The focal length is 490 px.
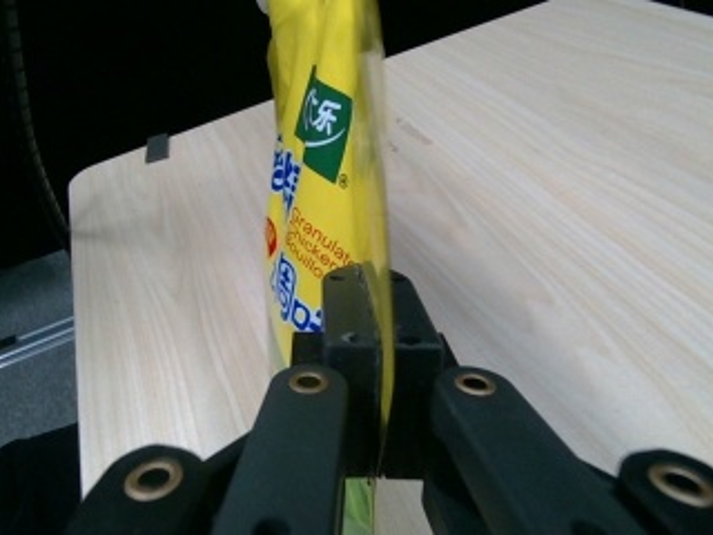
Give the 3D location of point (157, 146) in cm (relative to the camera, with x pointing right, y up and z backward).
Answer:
(-19.2, 11.7, -45.0)

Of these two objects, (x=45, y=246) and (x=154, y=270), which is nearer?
(x=154, y=270)

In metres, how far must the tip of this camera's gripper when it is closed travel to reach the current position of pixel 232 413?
0.161

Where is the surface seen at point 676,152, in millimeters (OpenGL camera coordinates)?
(214, 77, -344)

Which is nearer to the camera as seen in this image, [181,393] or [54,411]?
[181,393]

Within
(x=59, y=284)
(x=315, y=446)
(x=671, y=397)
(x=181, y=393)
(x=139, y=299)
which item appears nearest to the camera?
(x=315, y=446)

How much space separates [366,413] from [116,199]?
38.6 centimetres

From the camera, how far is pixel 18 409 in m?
1.028

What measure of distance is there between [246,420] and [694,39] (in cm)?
49.1

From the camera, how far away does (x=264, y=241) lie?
0.334m

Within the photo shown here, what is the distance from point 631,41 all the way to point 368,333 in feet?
1.645

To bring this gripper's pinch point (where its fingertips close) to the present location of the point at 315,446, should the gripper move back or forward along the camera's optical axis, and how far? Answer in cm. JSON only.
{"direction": "back", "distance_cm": 5.6}

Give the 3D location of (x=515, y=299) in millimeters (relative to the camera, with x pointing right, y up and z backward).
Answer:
(86, -18, -274)

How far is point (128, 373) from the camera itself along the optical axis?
26.9 cm

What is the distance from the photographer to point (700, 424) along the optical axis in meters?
0.217

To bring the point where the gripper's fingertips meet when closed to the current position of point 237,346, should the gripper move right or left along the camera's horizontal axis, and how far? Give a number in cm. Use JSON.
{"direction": "left", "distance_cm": 6.8}

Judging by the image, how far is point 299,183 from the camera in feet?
0.455

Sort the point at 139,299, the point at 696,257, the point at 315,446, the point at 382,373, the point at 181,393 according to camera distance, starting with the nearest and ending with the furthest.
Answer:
the point at 315,446 < the point at 382,373 < the point at 181,393 < the point at 696,257 < the point at 139,299

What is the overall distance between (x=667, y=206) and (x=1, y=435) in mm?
1247

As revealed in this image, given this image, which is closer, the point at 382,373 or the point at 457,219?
the point at 382,373

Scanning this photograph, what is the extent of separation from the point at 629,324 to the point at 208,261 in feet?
0.825

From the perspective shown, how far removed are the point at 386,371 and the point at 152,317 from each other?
0.840ft

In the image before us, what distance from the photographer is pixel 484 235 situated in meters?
0.311

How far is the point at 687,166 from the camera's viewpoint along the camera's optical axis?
0.333 meters

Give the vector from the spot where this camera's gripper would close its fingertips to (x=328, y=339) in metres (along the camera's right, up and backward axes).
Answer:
(-0.003, -0.005, 0.033)

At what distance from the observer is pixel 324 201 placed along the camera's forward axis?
130 millimetres

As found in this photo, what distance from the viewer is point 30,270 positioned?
4.374 ft
